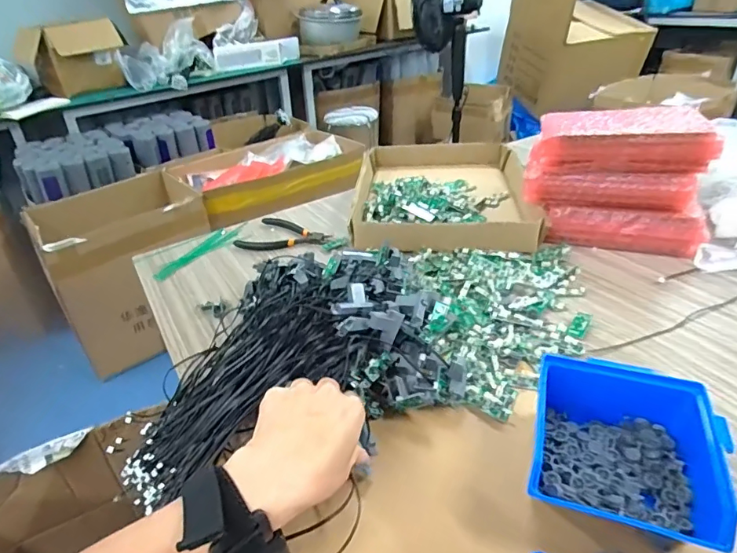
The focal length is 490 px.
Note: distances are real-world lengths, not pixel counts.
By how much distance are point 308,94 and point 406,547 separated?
2.692m

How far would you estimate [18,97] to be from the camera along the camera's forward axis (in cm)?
182.8

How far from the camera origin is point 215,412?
1.503ft

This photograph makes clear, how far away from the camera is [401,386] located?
473mm

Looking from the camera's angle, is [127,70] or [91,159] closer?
[91,159]

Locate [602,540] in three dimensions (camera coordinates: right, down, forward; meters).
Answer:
(0.164, 0.188, 0.372)

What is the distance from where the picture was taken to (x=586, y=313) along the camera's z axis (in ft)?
1.996

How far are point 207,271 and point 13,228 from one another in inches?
57.52

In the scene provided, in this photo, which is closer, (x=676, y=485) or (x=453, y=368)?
(x=676, y=485)

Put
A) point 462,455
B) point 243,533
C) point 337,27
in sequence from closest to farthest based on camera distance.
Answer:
point 243,533 → point 462,455 → point 337,27

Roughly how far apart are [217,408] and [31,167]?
1565 mm

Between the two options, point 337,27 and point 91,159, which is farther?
point 337,27

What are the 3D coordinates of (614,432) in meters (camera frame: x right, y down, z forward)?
(0.204, 0.132, 0.442)

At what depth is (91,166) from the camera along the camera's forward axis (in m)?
1.636

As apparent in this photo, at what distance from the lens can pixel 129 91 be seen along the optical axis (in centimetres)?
210.2

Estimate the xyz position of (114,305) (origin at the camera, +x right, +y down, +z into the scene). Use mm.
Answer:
(-806, 94, 1466)

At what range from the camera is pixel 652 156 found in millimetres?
691

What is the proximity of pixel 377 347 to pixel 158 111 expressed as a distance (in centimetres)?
220.4

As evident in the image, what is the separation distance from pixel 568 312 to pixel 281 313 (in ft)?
1.117

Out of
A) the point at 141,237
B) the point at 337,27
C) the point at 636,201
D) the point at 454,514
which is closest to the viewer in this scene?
the point at 454,514

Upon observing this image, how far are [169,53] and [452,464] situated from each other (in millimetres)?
2525

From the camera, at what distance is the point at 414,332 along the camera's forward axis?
0.487 metres

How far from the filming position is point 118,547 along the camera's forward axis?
246mm
